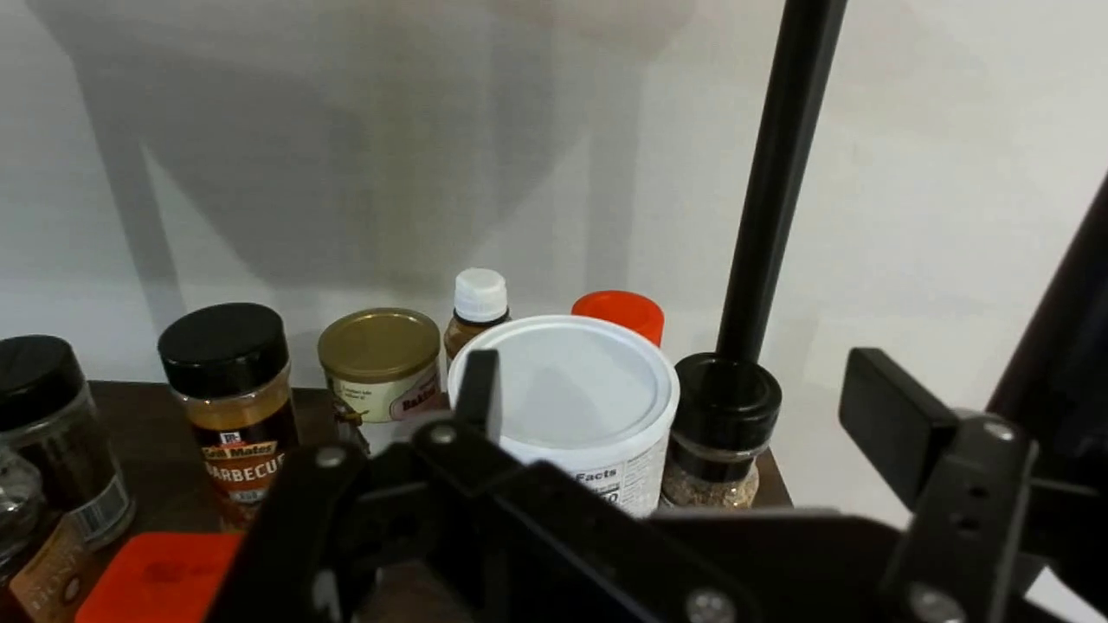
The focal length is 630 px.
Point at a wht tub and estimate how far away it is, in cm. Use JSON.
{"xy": [567, 381], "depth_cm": 28.9}
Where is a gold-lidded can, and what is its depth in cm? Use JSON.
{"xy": [378, 351], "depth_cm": 36.6}
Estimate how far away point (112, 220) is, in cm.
53.8
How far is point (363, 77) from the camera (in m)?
0.480
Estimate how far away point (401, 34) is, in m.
0.464
